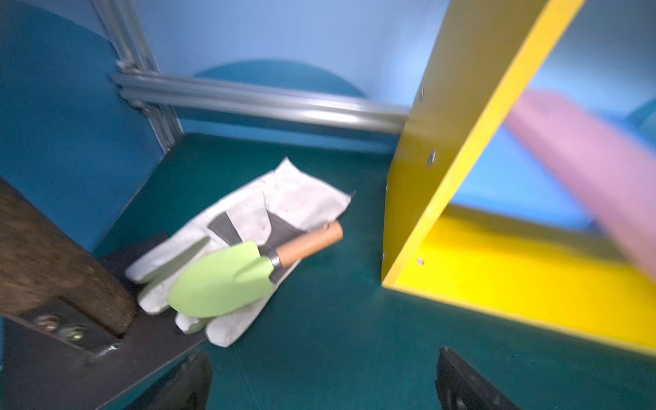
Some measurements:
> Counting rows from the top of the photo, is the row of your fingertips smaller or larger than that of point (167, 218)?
The row number is larger for the fingertips.
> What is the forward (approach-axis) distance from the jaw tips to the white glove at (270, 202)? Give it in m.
0.231 m more.
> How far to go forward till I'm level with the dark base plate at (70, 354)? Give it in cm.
Around 6.6 cm forward.
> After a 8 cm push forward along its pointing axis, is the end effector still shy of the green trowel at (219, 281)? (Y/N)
Y.
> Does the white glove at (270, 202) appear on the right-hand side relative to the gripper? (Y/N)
N.
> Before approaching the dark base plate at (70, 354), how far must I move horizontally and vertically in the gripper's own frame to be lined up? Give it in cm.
It's 21.9 cm to the left and 9.5 cm down in the gripper's frame.
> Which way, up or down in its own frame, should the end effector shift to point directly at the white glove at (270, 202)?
To aim directly at the white glove at (270, 202), the end effector must shift, in its own frame, down.
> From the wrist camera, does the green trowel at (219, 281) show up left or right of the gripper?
I'd say left.
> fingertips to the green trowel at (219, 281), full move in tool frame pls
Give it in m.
The TCP reaches the green trowel at (219, 281) after a tool-frame translation of 0.108 m to the left, 0.070 m down and 0.126 m forward.
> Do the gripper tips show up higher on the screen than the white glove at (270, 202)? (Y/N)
N.
